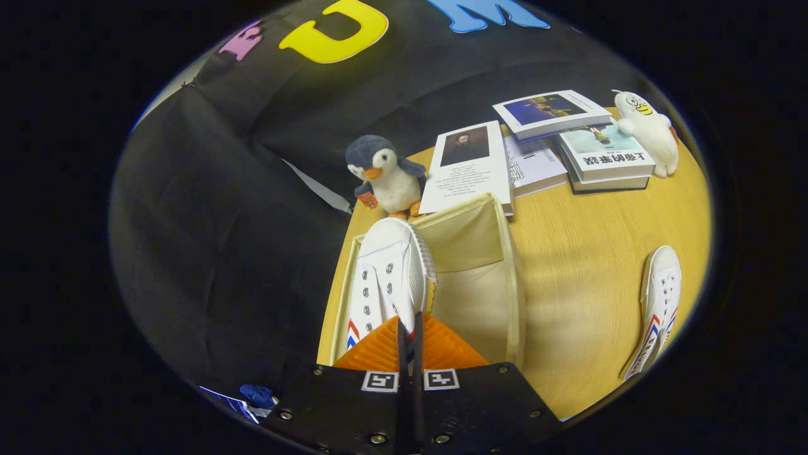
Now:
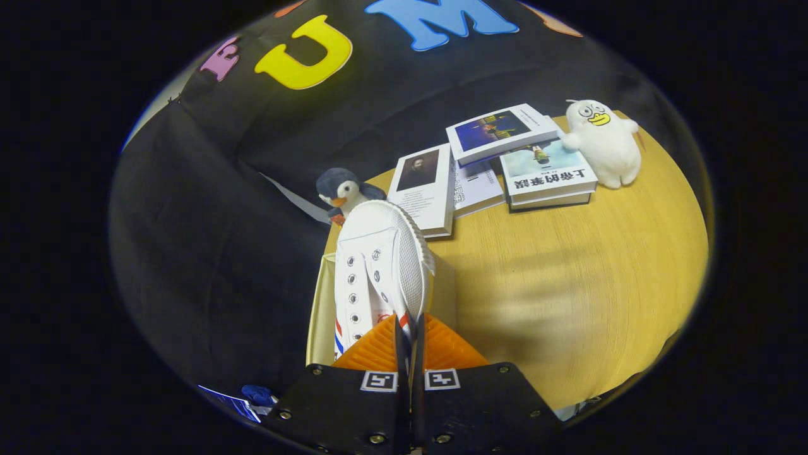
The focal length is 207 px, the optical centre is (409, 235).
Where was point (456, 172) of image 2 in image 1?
[508, 150]
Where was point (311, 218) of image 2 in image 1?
[328, 205]
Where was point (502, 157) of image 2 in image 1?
[562, 134]
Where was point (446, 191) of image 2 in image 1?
[505, 165]
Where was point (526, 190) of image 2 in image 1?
[597, 167]
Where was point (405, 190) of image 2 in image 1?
[452, 165]
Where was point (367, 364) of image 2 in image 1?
on the gripper
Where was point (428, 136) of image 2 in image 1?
[470, 114]
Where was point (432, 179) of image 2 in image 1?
[485, 153]
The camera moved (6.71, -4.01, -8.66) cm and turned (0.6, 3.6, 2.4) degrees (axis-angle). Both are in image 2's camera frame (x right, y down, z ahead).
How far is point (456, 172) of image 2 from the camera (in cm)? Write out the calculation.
Same point in image 1: (508, 150)
Lens distortion: too large to triangulate
Depth by eye ~ 48.1 cm
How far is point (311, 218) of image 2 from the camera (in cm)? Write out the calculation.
Same point in image 1: (328, 205)
Lens distortion: too large to triangulate
Depth by eye ~ 104.5 cm
